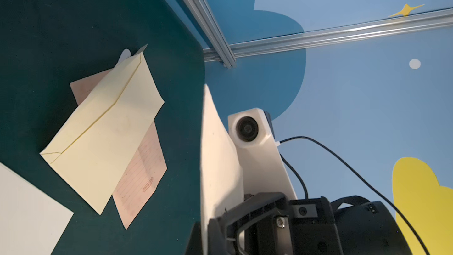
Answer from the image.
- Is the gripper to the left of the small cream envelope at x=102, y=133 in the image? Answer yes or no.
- no
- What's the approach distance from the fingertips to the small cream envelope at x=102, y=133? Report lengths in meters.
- approx. 0.166 m
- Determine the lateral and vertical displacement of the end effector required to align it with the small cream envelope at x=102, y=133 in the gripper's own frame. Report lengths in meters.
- 0.133 m to the left and 0.070 m down
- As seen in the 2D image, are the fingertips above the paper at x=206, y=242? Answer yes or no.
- yes
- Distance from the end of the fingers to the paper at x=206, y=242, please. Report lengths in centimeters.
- approx. 1.9 cm
